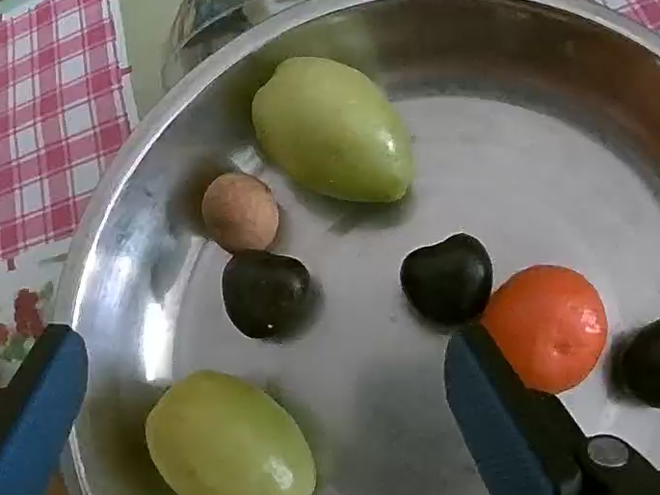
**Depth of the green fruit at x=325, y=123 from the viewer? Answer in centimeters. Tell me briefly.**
Along the camera's viewing axis, the green fruit at x=325, y=123 is 16.4 centimeters out.

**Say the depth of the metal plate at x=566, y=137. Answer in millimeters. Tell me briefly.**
The metal plate at x=566, y=137 appears at a camera distance of 174 millimeters.

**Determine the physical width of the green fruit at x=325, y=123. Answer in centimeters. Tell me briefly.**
To grasp the green fruit at x=325, y=123, the gripper must open about 3.6 centimeters.

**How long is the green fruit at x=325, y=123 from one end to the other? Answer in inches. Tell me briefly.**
Measured along its longest side, the green fruit at x=325, y=123 is about 2.0 inches.

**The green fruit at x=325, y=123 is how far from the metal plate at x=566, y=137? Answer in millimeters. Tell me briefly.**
distance from the metal plate at x=566, y=137 to the green fruit at x=325, y=123 is roughly 82 millimeters

